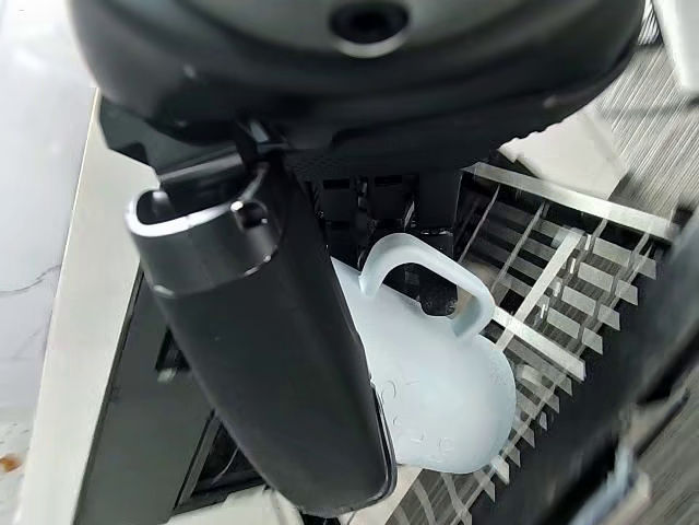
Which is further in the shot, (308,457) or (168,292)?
(308,457)

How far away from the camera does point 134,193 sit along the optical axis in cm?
20.4

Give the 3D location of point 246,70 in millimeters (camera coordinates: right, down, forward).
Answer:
(-14, -29, 47)

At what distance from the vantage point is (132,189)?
203 millimetres

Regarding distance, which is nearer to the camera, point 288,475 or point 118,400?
point 288,475

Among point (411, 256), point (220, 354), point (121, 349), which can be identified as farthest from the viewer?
point (121, 349)

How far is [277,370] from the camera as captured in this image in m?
0.072

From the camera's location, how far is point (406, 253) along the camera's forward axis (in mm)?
119

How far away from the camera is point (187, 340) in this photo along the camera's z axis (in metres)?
0.068

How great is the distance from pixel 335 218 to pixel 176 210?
92mm

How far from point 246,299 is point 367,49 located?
1.83 inches

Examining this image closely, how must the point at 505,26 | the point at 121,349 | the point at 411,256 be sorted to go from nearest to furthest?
the point at 505,26
the point at 411,256
the point at 121,349

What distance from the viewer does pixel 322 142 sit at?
0.062 metres

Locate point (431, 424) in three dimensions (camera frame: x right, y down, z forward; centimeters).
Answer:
(3.8, 6.7, 14.5)

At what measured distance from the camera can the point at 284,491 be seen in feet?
0.294

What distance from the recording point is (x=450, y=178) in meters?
0.122

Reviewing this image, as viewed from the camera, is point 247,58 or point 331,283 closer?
point 247,58

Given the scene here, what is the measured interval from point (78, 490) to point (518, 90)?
1.339 ft

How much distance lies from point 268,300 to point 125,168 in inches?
7.38

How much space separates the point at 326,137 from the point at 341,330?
42 mm

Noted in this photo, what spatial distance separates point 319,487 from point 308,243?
0.222 ft

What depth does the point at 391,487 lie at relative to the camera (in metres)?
0.100

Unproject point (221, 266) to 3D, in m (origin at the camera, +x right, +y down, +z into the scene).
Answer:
(-0.023, -0.001, 0.061)
